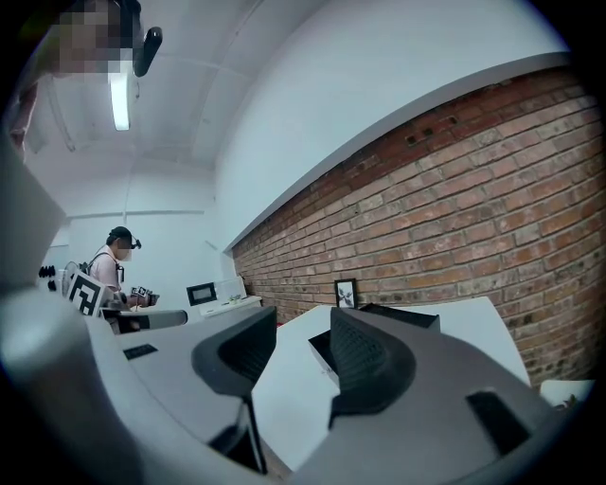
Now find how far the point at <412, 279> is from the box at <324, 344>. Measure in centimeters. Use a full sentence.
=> In the real scene, the box at <324, 344> and the point at <412, 279> are separated by 39.9 cm, point to point.
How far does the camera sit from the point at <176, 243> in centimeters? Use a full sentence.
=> Seen from the camera, the point at <176, 243> lies at a depth of 161.7 cm.
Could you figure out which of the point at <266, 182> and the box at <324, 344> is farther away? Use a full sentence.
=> Of the point at <266, 182> and the box at <324, 344>, the one sitting further away is the point at <266, 182>.
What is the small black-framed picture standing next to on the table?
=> A black box
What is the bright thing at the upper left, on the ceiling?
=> A light
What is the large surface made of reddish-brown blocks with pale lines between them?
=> A brick wall
